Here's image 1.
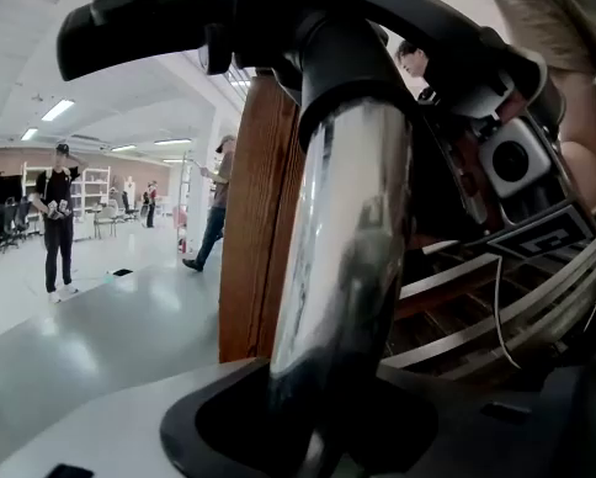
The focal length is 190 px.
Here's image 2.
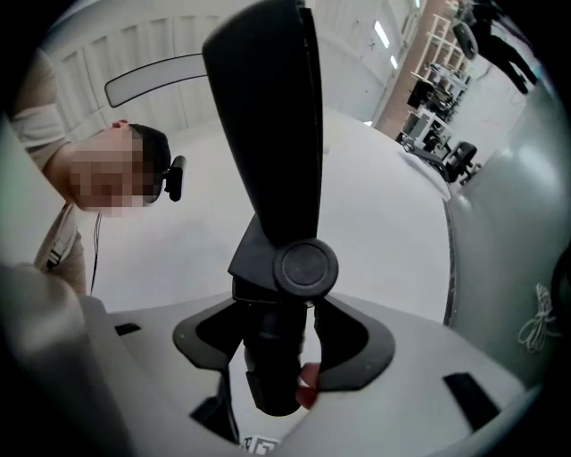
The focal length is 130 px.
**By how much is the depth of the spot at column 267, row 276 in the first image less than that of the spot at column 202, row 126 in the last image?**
65.6 cm.

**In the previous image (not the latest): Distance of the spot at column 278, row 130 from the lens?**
26.6 cm.

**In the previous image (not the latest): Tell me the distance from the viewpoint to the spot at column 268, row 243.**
28.6 cm.

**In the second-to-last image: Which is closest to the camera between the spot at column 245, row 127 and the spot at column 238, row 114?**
The spot at column 245, row 127.

